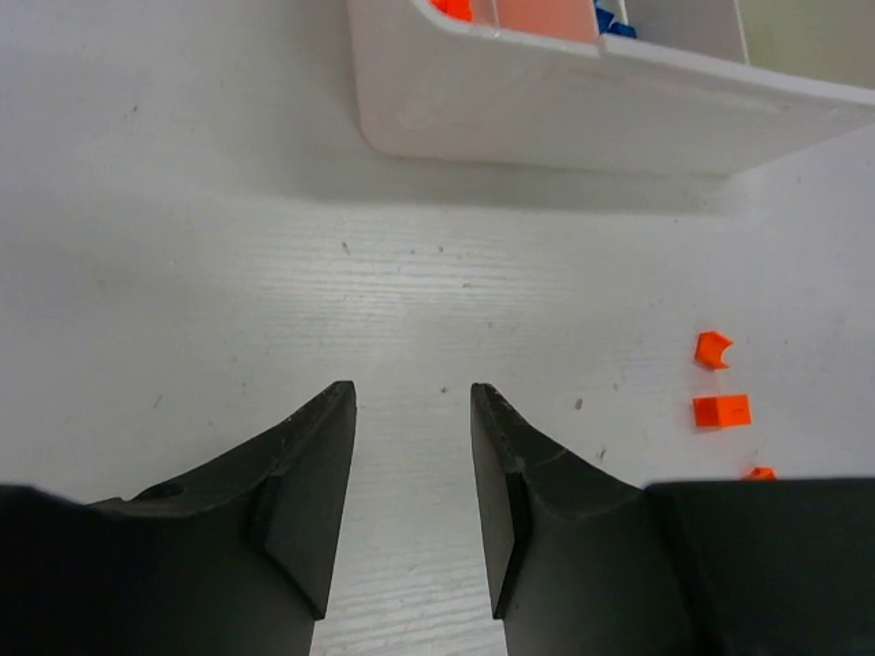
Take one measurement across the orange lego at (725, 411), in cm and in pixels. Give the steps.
True span ~ 2.8 cm
Endpoints: (695, 414), (750, 409)
Span in pixels = sqrt((750 - 695)**2 + (414 - 409)**2) = 55 px
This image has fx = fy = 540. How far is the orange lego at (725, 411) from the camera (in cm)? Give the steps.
Depth = focal length * true span / span in pixels = 540 * 2.8 / 55 = 27.5 cm
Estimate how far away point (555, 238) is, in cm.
26.6
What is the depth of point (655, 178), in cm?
30.0
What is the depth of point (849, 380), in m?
0.342
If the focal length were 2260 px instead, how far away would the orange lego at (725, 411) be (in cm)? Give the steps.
Depth = focal length * true span / span in pixels = 2260 * 2.8 / 55 = 115.1 cm
